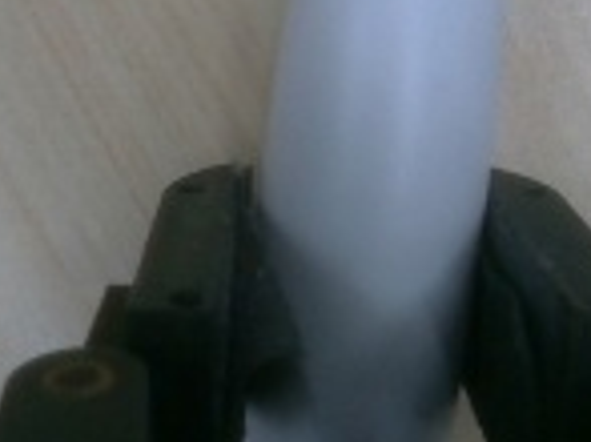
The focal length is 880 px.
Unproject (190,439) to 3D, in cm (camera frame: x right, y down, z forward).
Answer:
(-0.9, 1.8, 7.4)

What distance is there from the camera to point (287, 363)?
89mm

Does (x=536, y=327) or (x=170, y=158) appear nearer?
(x=536, y=327)

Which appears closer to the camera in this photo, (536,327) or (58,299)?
(536,327)

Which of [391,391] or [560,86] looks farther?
[560,86]

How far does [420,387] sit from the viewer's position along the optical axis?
89mm

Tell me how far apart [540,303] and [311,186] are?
2.4 centimetres

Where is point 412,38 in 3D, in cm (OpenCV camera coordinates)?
(1.1, -1.7, 8.0)

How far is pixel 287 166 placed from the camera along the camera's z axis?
0.086 m

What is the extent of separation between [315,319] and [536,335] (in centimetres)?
2.1

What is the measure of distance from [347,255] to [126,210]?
0.040 m

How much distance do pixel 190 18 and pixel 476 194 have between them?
4.4cm

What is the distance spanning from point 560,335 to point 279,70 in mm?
38

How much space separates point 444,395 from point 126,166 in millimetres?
50

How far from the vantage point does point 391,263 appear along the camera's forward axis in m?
0.084

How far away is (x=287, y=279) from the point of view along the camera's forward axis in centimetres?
8.8

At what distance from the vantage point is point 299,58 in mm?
84

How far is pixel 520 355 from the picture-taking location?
0.080 meters

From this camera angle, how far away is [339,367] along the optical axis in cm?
8.7

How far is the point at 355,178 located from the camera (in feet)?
0.272

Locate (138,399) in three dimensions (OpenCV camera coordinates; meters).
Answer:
(-0.012, 0.013, 0.067)
